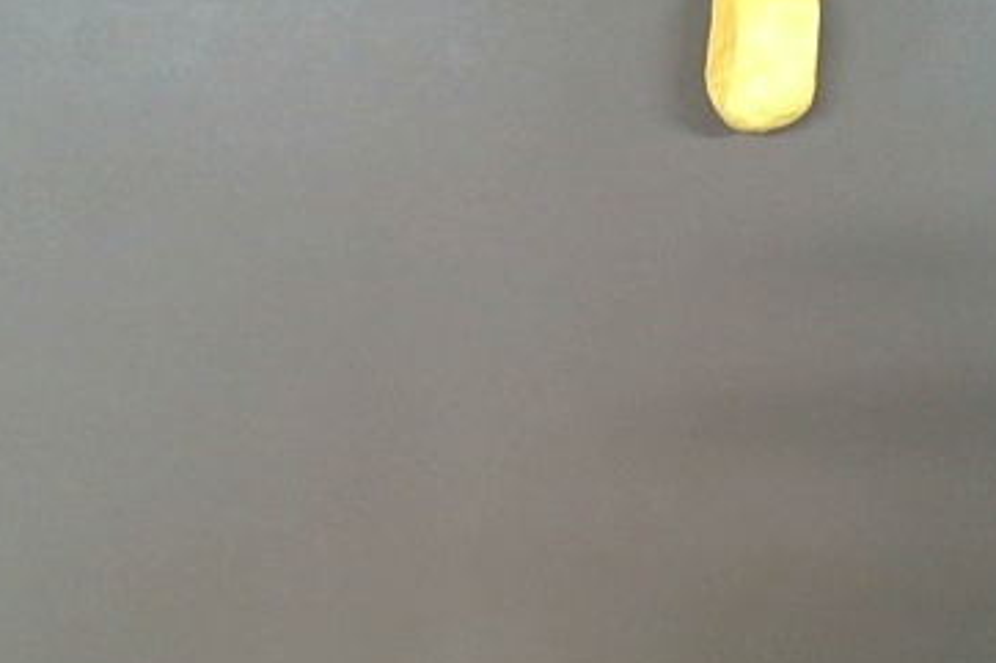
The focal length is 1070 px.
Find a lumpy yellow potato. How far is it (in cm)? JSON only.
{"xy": [763, 1], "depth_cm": 55.4}
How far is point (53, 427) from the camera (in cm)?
69.6
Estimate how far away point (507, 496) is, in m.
0.68
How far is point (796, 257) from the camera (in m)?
0.63
